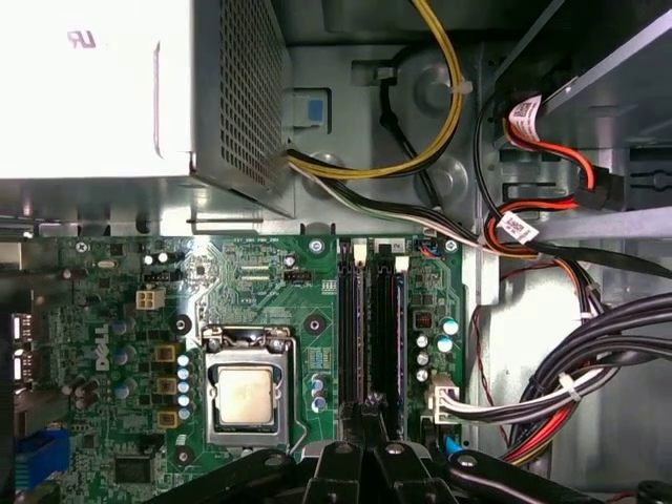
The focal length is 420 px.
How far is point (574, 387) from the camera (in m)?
0.169
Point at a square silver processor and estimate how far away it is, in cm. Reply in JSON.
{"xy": [244, 387], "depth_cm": 22.5}
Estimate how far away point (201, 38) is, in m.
0.091
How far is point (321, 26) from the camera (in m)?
0.215
